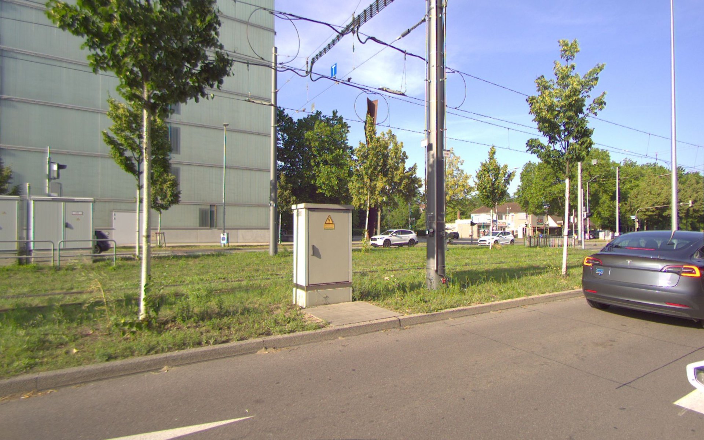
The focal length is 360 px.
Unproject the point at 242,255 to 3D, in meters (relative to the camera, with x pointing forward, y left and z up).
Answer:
(15.29, 4.77, -1.31)

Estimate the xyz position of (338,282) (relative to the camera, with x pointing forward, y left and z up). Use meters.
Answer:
(6.41, 0.28, -1.03)

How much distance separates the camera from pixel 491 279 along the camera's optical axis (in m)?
9.15

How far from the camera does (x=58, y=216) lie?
1229cm

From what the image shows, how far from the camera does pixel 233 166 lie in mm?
36332

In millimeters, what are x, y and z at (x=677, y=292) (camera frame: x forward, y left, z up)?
(5123, -4575, -950)

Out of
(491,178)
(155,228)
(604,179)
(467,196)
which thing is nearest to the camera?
(491,178)

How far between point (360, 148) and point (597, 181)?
63.5 meters

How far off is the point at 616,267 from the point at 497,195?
62.9 ft

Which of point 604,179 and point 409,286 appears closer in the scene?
point 409,286

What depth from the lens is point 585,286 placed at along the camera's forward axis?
624cm

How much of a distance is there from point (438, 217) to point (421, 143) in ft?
4.96

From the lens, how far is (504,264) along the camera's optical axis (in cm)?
1326

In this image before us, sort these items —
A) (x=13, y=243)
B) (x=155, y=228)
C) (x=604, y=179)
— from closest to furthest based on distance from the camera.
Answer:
(x=13, y=243) < (x=155, y=228) < (x=604, y=179)

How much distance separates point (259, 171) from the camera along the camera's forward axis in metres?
37.7

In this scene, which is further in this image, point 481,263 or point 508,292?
point 481,263

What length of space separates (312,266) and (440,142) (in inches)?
145

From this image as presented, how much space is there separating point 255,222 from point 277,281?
29834mm

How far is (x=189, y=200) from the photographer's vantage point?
112ft

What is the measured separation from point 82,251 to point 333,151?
103 ft

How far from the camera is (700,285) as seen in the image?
16.9 ft

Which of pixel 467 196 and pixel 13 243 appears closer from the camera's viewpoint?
pixel 13 243

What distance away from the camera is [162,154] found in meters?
13.7
